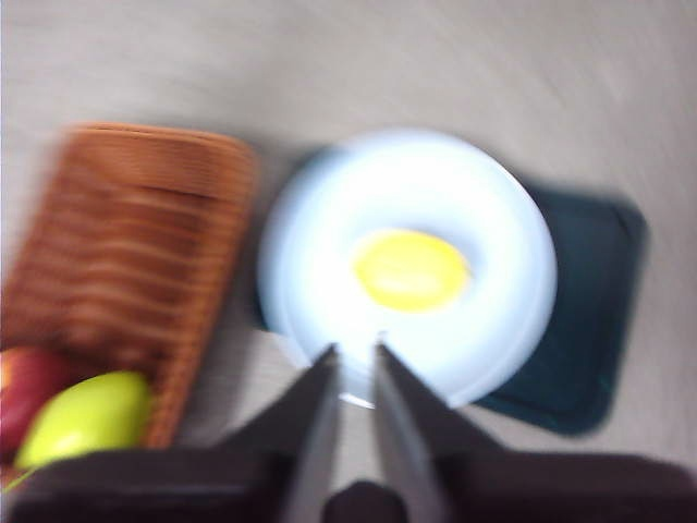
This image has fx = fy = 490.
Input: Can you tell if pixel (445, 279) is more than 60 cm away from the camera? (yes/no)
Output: no
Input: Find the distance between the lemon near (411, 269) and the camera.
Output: 31.4 cm
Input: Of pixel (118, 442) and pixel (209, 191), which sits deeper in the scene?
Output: pixel (209, 191)
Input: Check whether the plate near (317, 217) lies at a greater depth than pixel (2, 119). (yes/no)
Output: no
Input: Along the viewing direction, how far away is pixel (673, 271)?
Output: 32.6 cm
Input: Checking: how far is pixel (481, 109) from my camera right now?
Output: 40.0 cm
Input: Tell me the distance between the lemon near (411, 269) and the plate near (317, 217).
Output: 10.3 cm
